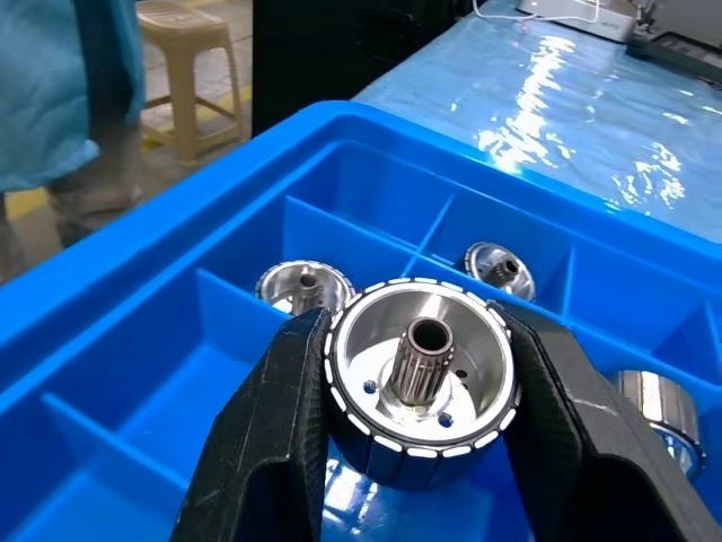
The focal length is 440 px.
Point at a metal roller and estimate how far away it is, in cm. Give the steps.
Pixel: (420, 378)
Edges: (409, 279), (434, 485)
Span in pixels = √((434 − 409)² + (485 − 279)²) = 208 px
Physical span ≈ 3.8 cm
Depth = focal length × physical span ÷ span in pixels = 440 × 3.8 ÷ 208 = 8.0 cm
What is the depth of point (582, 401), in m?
0.063
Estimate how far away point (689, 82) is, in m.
0.632
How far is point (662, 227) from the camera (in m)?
0.173
